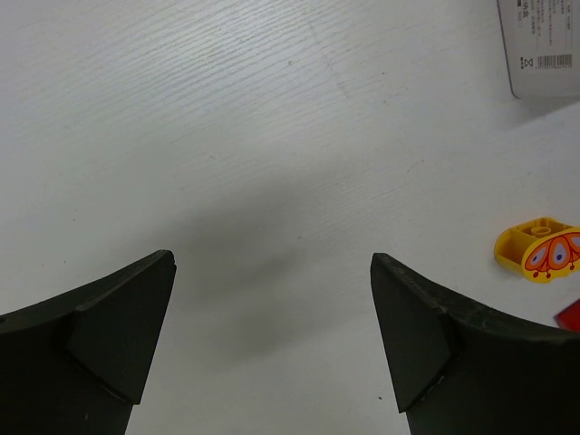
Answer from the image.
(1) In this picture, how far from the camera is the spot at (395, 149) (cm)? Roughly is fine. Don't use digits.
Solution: Twenty-seven centimetres.
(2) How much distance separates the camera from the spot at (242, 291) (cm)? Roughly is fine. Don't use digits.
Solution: Twenty-eight centimetres.
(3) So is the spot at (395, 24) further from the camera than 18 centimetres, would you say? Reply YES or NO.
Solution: YES.
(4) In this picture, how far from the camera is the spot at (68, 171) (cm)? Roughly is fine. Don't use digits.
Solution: Twenty-four centimetres.
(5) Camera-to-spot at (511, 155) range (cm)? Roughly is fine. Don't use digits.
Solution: Twenty-eight centimetres.
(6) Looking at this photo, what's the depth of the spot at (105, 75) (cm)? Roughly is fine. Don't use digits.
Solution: Twenty-three centimetres.
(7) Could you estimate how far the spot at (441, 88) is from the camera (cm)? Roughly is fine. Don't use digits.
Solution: Twenty-six centimetres.
